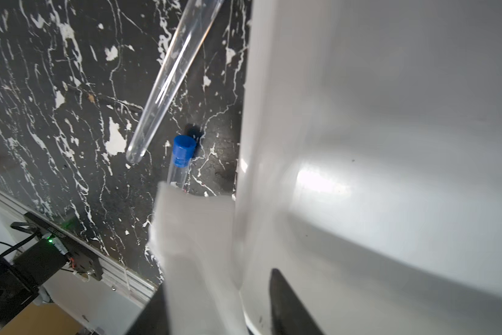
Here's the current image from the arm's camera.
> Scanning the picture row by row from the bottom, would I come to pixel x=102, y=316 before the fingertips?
yes
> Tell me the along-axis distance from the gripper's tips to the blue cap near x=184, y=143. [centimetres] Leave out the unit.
7.6
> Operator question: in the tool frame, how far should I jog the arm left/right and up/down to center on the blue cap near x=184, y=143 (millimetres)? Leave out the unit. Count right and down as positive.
(-31, -33)
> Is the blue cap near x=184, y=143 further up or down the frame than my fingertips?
up
